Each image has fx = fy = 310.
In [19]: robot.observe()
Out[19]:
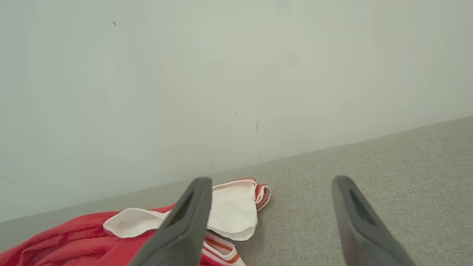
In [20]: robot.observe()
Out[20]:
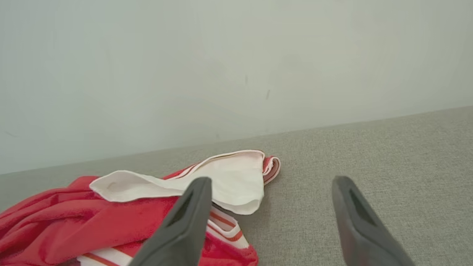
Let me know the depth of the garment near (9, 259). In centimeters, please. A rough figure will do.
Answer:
25 centimetres
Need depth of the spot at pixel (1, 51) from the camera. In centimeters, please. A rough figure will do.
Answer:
60 centimetres
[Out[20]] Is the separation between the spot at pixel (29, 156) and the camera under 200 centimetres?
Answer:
yes
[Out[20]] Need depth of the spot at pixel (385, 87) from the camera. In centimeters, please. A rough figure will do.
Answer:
51 centimetres
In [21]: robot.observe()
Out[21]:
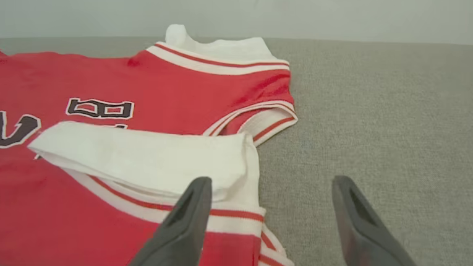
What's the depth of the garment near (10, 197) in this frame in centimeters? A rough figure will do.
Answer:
21 centimetres
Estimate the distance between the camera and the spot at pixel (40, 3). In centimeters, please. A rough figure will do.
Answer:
63 centimetres
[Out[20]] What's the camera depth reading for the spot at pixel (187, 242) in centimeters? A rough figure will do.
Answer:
8 centimetres
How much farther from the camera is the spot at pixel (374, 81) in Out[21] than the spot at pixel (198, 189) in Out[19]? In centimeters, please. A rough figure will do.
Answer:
19 centimetres
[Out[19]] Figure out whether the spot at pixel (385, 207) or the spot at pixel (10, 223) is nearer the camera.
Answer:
the spot at pixel (385, 207)
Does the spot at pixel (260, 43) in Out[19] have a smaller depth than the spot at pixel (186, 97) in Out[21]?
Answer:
no
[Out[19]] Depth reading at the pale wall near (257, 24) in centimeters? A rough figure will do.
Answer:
52 centimetres
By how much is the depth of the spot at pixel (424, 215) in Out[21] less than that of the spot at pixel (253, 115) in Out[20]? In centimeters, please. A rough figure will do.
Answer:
41 centimetres
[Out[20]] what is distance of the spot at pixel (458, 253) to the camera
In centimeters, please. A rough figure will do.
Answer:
18 centimetres
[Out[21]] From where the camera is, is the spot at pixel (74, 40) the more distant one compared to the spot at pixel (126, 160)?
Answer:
yes
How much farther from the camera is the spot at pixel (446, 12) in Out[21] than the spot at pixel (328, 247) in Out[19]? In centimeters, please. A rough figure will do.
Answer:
23 centimetres
